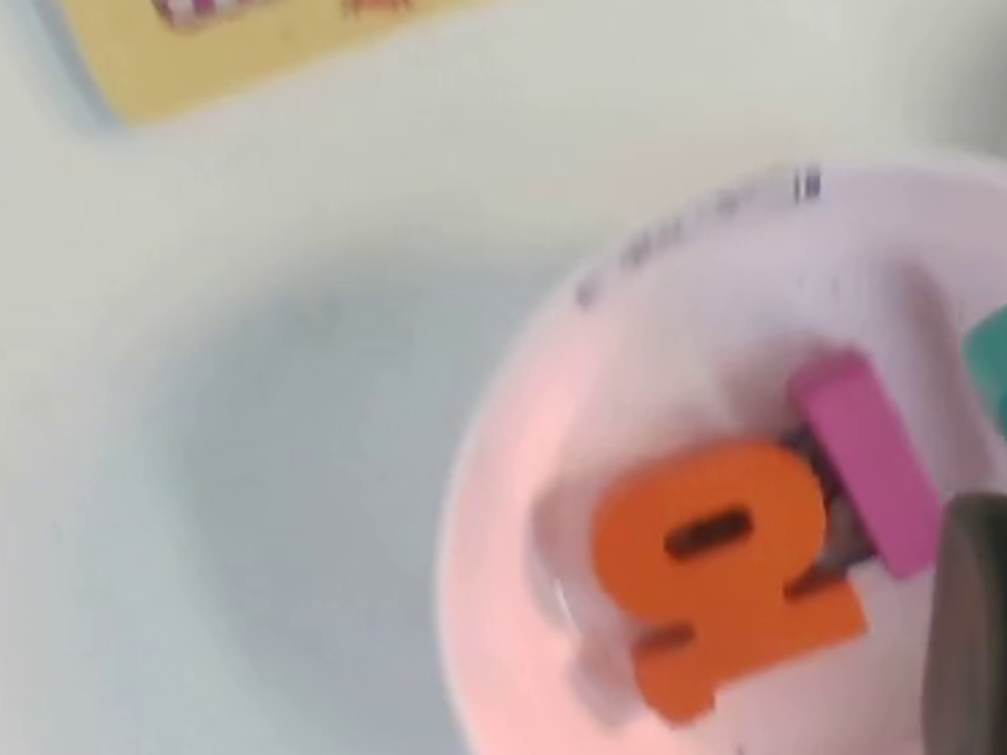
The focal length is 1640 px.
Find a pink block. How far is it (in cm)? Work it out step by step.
Location: (840, 399)
Endpoints: (840, 480), (911, 441)
Size in the image = sqrt((911 - 840)^2 + (480 - 441)^2) = 81 px
True size: about 1.2 cm
Depth = focal length * true size / size in the image = 1640 * 1.2 / 81 = 24.3 cm
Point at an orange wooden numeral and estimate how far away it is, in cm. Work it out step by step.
Location: (707, 539)
Endpoints: (680, 457), (760, 670)
Size in the image = sqrt((760 - 680)^2 + (670 - 457)^2) = 228 px
True size: about 3.5 cm
Depth = focal length * true size / size in the image = 1640 * 3.5 / 228 = 25.2 cm
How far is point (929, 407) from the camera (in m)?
0.263
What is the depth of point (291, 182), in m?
0.261
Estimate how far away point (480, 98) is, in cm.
26.2
